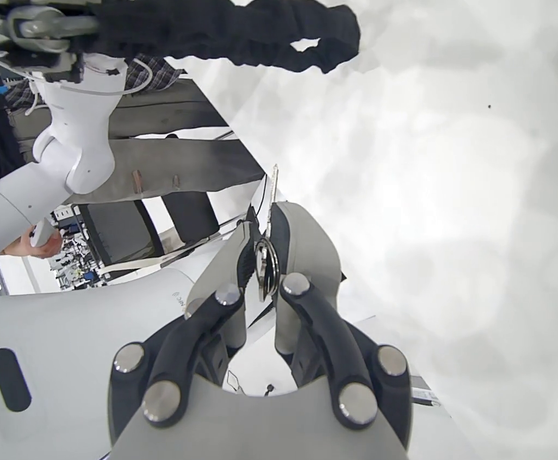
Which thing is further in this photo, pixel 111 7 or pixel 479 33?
pixel 479 33

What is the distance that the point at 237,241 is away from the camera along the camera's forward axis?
0.113m

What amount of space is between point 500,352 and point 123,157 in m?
0.875

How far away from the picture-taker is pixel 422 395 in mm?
1128

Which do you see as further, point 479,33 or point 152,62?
point 152,62

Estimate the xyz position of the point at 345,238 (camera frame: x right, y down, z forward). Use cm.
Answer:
(10.0, 1.5, 41.3)

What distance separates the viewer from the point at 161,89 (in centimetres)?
71.2

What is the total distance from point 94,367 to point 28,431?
90 mm

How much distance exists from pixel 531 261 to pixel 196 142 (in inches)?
33.13

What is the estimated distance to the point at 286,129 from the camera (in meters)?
0.413

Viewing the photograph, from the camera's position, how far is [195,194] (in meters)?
1.091

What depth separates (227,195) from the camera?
65.63 inches

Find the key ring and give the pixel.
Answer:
(266, 266)

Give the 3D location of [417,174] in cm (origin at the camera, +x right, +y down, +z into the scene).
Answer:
(15.8, -6.4, 30.2)

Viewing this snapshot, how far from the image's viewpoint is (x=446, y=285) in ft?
1.069

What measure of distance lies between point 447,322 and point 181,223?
48.26 inches

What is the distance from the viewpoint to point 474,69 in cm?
22.9

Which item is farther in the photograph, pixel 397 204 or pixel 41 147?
pixel 41 147
